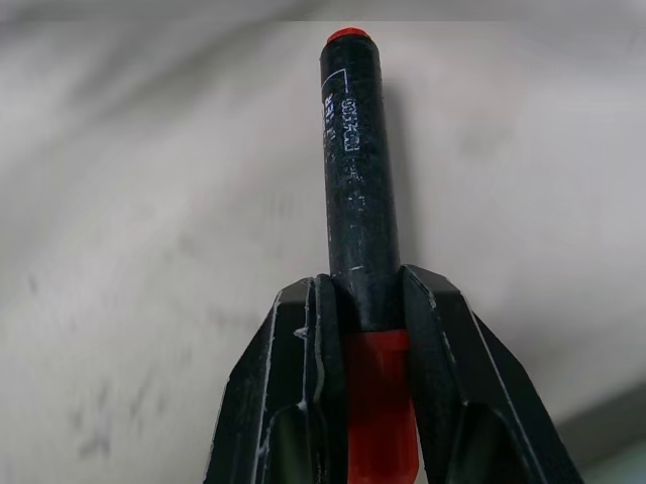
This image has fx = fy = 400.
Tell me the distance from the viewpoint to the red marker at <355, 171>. Its depth is about 10.0cm.
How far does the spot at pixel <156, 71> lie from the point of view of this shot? Looks like 15.3cm.
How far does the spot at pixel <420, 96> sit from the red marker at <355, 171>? About 5.9cm.
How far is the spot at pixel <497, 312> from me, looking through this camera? Roughly 11.2cm.
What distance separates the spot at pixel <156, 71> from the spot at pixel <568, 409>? I get 17.5cm.
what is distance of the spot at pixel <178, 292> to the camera The spot at pixel <178, 292> sits about 12.0cm away.
